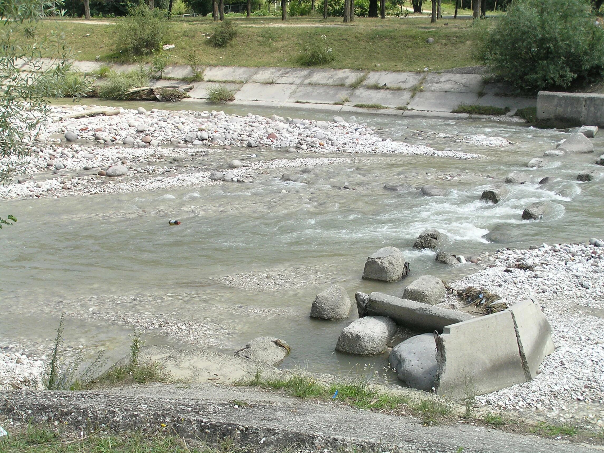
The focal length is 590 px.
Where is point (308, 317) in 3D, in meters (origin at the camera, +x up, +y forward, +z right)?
(-1.22, 7.90, 0.09)

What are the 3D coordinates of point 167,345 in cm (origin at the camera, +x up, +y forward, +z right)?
(-144, 715, -163)

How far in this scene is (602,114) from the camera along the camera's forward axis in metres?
20.3

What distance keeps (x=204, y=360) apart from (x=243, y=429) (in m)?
2.54

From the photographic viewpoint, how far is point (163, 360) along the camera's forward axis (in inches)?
254

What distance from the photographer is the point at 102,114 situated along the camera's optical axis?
2148 centimetres

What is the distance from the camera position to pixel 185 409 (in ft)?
14.2

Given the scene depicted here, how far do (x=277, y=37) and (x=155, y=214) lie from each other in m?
24.1

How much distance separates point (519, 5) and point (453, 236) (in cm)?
1594

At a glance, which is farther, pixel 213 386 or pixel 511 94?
pixel 511 94

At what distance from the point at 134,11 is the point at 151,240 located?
93.9 ft

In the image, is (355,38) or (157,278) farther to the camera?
(355,38)

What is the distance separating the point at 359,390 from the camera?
5434 millimetres

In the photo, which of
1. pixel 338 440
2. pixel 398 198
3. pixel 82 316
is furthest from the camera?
pixel 398 198

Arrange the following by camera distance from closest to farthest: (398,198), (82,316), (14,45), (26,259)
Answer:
(14,45) → (82,316) → (26,259) → (398,198)

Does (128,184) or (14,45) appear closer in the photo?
(14,45)

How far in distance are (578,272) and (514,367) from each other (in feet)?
11.3

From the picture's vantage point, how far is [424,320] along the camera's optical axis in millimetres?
6993

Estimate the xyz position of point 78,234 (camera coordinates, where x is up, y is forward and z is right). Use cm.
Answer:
(-15, 1119, -425)

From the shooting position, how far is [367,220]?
38.8ft

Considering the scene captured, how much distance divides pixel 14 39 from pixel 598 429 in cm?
639

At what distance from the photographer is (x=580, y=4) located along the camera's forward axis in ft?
73.5

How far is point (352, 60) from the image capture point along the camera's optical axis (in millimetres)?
29547
